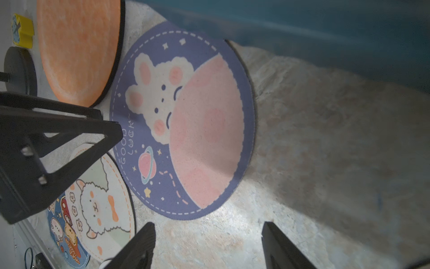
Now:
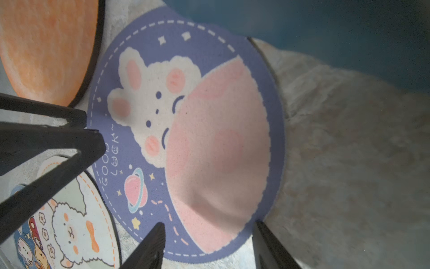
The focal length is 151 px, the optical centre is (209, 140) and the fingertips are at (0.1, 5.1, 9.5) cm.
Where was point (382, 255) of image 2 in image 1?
[327, 195]
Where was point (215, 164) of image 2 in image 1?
[206, 136]
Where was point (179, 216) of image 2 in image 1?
[180, 181]
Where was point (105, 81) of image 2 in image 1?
[124, 80]
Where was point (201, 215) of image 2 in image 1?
[197, 177]
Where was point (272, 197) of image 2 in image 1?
[247, 157]
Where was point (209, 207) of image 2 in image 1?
[203, 170]
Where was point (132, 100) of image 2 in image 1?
[144, 93]
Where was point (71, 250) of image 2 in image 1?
[95, 222]
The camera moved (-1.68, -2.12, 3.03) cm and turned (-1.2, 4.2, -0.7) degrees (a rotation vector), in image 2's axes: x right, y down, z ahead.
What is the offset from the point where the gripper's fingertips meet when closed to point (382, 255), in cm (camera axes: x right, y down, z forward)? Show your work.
Same point in image 1: (327, 195)
Lens distortion: small
Without the rotation = (327, 195) rotated by (1.2, -4.2, 0.7) degrees = (309, 190)
Shift in x = 309 - 382 = -73 px
Pixels from centre = 309 - 209 = 100 px
Depth = (focal length * move right - pixels from centre * move ahead) / shift = (151 * (-1.68) - 100 * 3.03) / (-73) = (-253.68 - 303) / (-73) = -556.68 / (-73) = 7.6 cm
Right of the camera ~ 8.8 cm
Down from the camera ~ 5.4 cm
From the fingertips = (right, down, depth) - fingertips = (8.8, 5.4, 7.6) - (0.1, 5.1, 9.5) = (8.7, 0.3, -1.9) cm
Would the fingertips close on that exact spot? no
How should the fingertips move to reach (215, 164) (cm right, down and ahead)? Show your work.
Same point in image 1: (206, 136)
Lens distortion: small
Without the rotation = (206, 136) rotated by (1.2, -4.2, 0.7) degrees = (195, 133)
Shift in y = 133 - 164 = -31 px
Pixels from centre = 133 - 140 = -7 px
Depth = (focal length * move down - pixels from centre * move ahead) / shift = (151 * (-2.12) - (-7) * 3.03) / (-31) = (-320.12 - (-21.21)) / (-31) = -298.91 / (-31) = 9.6 cm
Right of the camera = (x - centre x) * depth / focal length = (215 - 209) * 9.6 / 151 = 0.4 cm
Down from the camera = (y - centre y) * depth / focal length = (164 - 140) * 9.6 / 151 = 1.5 cm
From the fingertips = (right, down, depth) - fingertips = (0.4, 1.5, 9.6) - (0.1, 5.1, 9.5) = (0.3, -3.6, 0.1) cm
Would the fingertips close on that exact spot? no
